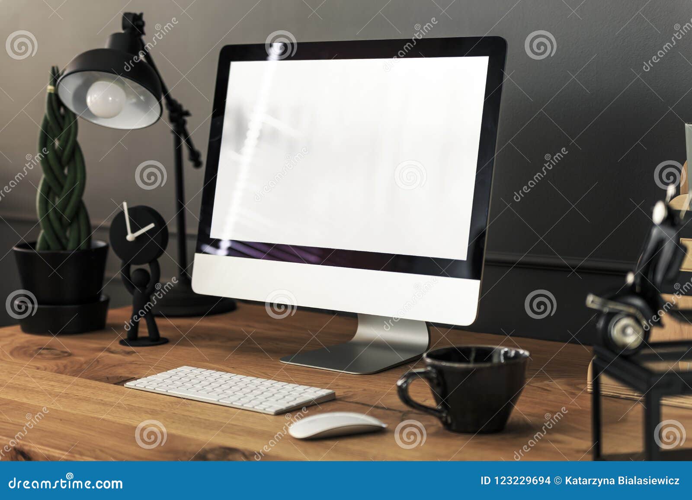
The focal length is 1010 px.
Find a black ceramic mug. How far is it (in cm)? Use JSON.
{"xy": [470, 386], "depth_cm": 101.3}
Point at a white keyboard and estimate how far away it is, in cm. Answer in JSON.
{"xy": [233, 389], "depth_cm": 114.5}
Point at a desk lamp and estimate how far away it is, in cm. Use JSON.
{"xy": [133, 108], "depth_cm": 150.7}
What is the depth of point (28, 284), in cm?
143.5
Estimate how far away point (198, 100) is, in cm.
174.9
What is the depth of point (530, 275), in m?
1.486
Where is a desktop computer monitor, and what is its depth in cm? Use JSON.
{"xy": [353, 186], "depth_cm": 127.7}
